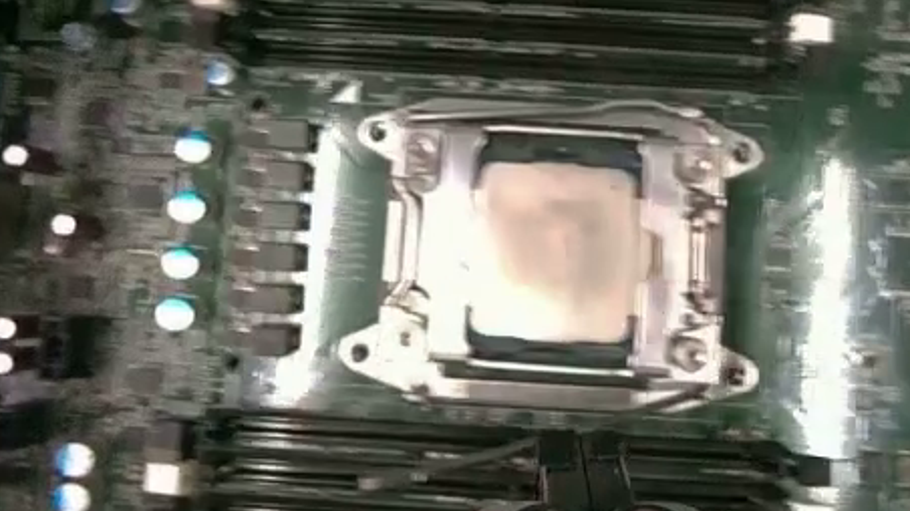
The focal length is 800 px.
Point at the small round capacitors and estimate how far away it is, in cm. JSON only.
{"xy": [190, 200], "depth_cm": 19.6}
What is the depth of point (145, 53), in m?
0.21
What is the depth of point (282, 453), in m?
0.20
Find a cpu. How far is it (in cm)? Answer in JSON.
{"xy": [550, 250], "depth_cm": 19.6}
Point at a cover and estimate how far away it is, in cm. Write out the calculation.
Position in the image: (691, 216)
Edge pixels: (544, 410), (550, 108)
Apparent size = √((550 − 544)² + (410 − 108)²) = 302 px
Physical size ≈ 7.5 cm
Depth = focal length × physical size ÷ apparent size = 800 × 7.5 ÷ 302 = 19.9 cm
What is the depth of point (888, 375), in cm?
20.0
